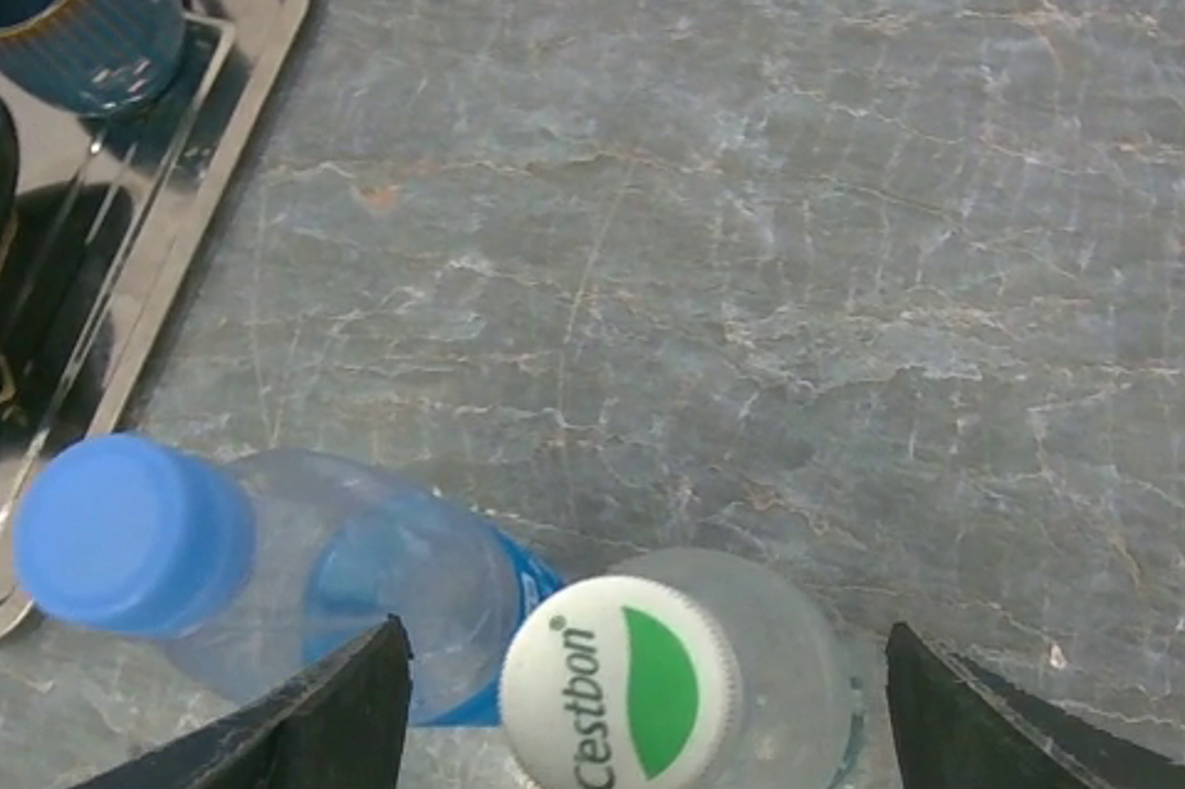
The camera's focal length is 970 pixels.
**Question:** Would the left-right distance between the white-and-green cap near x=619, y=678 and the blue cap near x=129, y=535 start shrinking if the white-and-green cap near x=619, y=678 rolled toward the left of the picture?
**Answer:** yes

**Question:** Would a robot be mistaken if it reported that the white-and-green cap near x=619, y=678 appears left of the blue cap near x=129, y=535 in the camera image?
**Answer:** yes

